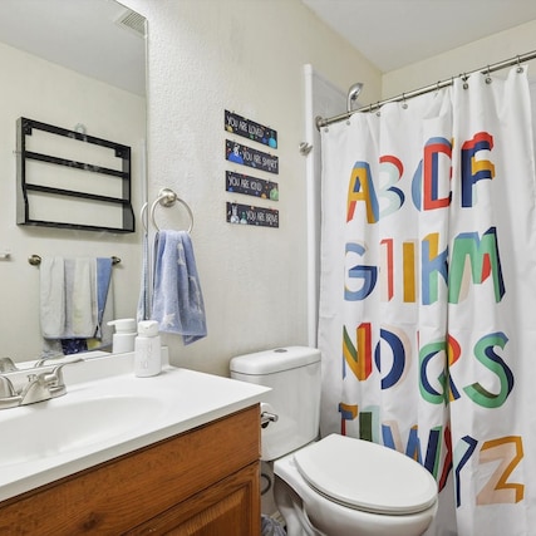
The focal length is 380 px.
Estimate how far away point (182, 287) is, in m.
1.19
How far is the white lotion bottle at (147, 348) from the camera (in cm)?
109.2
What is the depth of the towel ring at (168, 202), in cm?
123.6
